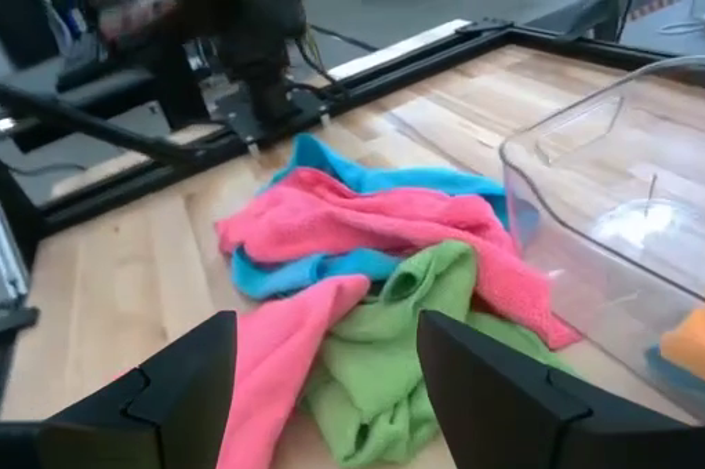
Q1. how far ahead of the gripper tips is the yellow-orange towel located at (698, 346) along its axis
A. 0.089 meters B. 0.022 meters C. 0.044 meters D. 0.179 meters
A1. A.

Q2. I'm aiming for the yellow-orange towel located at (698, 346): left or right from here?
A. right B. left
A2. A.

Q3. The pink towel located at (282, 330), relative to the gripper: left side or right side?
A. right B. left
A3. B.

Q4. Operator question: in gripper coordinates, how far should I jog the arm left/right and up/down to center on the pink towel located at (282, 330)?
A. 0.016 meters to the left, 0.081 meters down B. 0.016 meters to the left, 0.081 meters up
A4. A.

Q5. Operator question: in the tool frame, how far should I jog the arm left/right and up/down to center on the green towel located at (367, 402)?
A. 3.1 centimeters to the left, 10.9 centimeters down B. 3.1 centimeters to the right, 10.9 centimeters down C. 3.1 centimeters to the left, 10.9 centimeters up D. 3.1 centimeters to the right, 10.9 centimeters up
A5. B.

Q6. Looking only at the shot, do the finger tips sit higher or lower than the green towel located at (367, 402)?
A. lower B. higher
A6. B.

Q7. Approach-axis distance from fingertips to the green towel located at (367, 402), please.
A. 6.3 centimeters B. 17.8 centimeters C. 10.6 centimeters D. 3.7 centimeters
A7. C.

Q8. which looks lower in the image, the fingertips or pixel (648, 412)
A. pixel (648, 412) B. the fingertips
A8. A.

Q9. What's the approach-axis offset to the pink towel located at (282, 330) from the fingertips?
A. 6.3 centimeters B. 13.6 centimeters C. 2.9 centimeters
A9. B.

